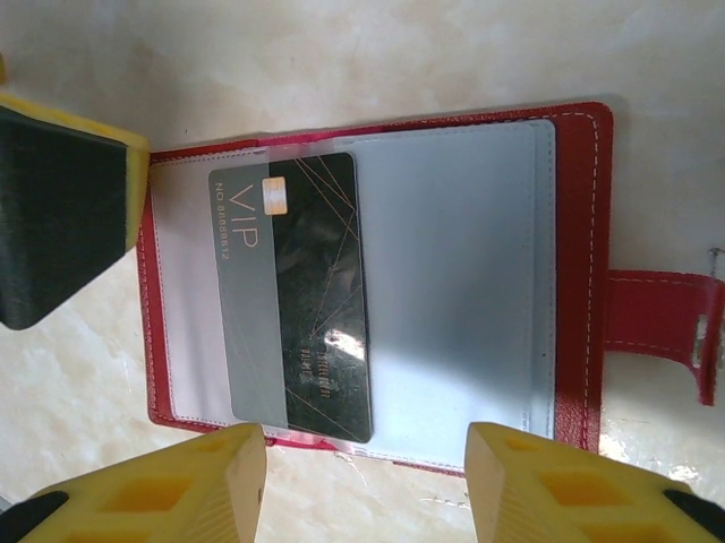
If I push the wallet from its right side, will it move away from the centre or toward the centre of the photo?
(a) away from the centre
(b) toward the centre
b
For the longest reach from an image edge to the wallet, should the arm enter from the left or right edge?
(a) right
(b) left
b
